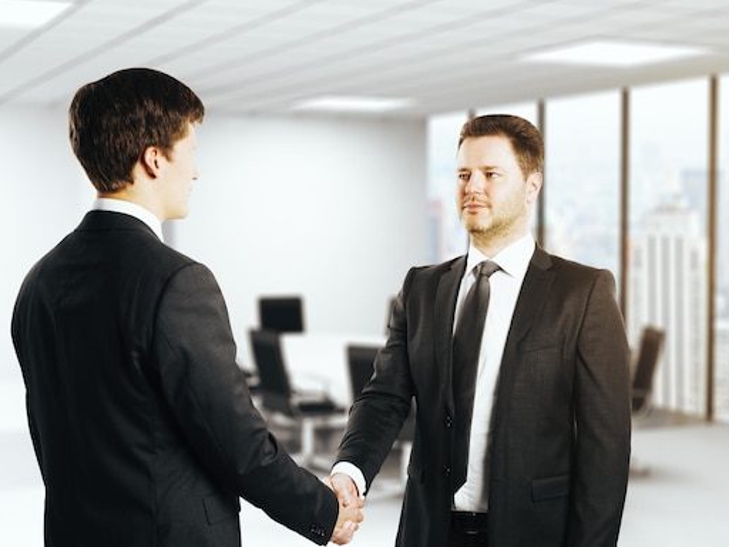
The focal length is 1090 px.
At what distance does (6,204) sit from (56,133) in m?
0.90

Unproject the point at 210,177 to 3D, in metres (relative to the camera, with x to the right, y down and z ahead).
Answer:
(-1.70, -1.06, 12.01)

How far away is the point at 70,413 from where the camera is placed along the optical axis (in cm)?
182

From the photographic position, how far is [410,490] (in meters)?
2.31

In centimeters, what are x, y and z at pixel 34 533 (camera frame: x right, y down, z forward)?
(-172, 136, 569)

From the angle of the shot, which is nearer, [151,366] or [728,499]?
[151,366]

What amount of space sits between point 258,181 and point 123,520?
10611 mm

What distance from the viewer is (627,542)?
5.48 metres

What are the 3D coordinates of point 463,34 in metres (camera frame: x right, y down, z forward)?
(0.63, -1.51, 6.89)

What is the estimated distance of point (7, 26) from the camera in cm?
657

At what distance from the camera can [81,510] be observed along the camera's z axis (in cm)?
184

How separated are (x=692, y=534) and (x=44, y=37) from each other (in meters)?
4.91

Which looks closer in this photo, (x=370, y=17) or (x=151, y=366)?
(x=151, y=366)

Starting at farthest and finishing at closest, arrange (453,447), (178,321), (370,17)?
(370,17), (453,447), (178,321)

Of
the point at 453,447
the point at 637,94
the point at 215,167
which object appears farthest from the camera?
the point at 215,167

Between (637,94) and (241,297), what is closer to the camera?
(637,94)

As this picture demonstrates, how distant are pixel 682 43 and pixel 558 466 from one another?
18.5 ft

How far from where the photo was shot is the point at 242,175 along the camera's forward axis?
12206mm

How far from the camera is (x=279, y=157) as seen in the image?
12.4 meters

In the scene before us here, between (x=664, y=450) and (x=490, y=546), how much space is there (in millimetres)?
6044

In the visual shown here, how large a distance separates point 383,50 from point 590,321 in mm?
5660

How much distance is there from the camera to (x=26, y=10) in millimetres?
6069

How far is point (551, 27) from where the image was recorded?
6592 mm
